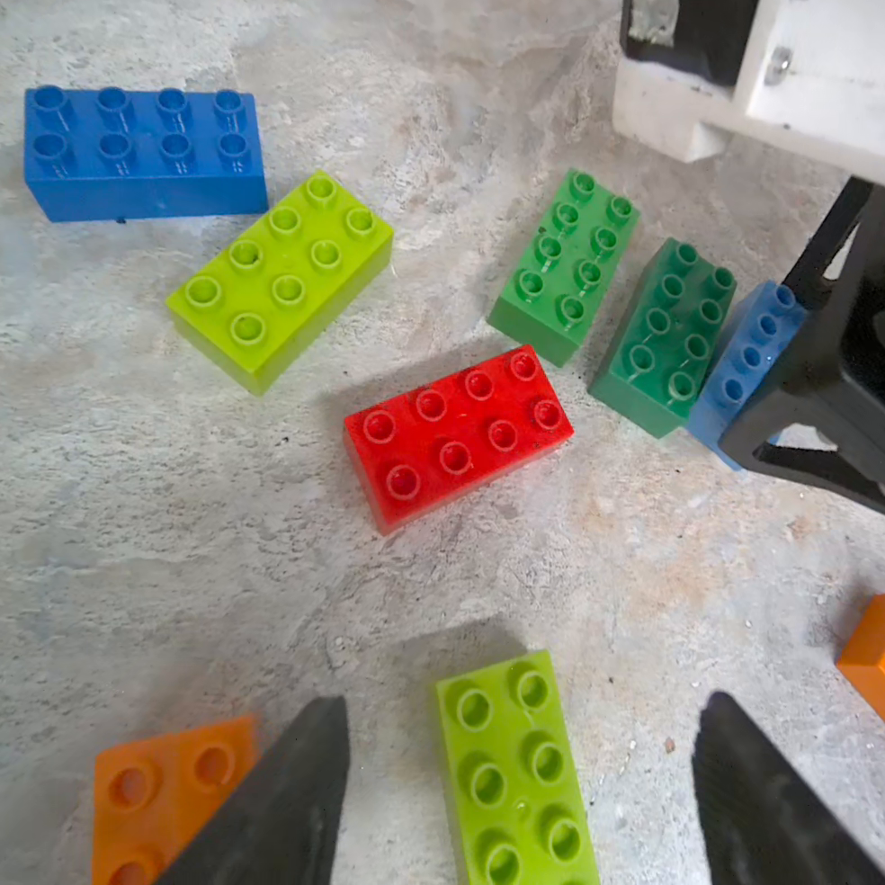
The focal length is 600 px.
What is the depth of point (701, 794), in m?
0.092
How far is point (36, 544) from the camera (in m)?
0.153
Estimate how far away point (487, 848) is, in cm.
14.0
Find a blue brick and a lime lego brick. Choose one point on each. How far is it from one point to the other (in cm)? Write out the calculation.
Blue brick: pixel (123, 153), depth ≈ 17.3 cm
Lime lego brick: pixel (268, 295), depth ≈ 17.4 cm
Difference across the image ≈ 5.6 cm
Depth difference = 17.4 − 17.3 = 0.1 cm
Distance = √(difference across the image² + depth difference²) = √(5.6² + 0.1²) = 5.6 cm
